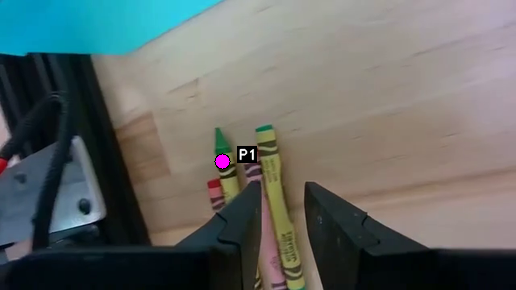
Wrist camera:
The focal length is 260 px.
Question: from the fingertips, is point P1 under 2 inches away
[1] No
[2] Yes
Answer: [2]

